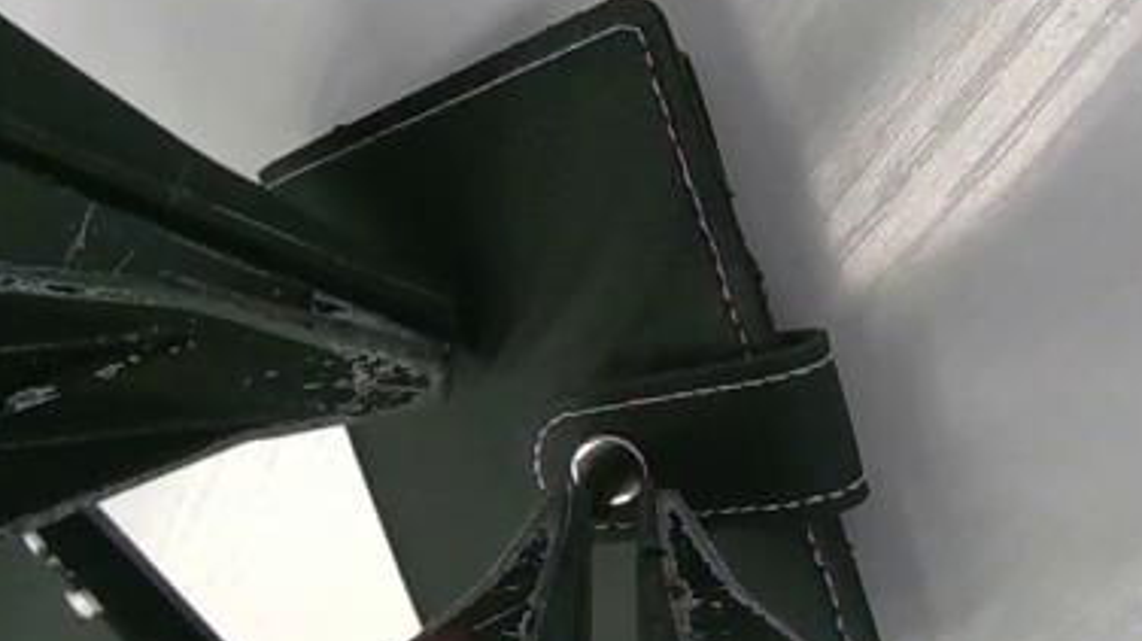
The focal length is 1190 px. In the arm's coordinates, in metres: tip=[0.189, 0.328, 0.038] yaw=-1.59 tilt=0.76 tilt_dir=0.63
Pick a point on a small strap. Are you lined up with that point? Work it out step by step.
Small strap: pixel (748, 435)
Where the gripper would land if lowered vertically: (627, 505)
Error right in the picture ≈ 0.015 m
Error up in the picture ≈ 0.011 m
Picture right, in the arm's axes = (cos(yaw), sin(yaw)) = (cos(-1.59), sin(-1.59)) = (-0.019, -1.000)
Picture up, in the arm's axes = (-sin(yaw), cos(yaw)) = (1.000, -0.019)
Move = error right × picture right + error up × picture up = 0.015 × (-0.019, -1.000) + 0.011 × (1.000, -0.019) = (0.011, -0.015) m
Target = tip + move = (0.189, 0.328) + (0.011, -0.015) = (0.200, 0.313) m
Distance to move = √(0.011² + (-0.015)²) = 0.019 m
Lined up (within 0.02 m)? 0.019 < 0.02, so yes
